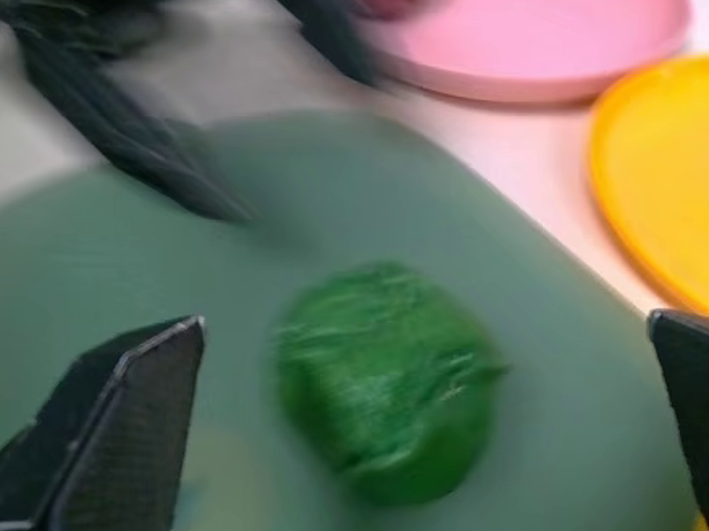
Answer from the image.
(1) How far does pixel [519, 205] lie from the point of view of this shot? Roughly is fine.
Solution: around 25 cm
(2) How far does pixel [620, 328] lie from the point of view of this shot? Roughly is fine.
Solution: around 20 cm
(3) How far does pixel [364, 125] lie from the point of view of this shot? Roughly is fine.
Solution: around 28 cm
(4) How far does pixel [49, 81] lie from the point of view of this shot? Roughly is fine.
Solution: around 17 cm
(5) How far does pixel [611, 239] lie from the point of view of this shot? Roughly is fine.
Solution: around 23 cm
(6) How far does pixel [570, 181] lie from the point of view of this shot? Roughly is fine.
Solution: around 26 cm
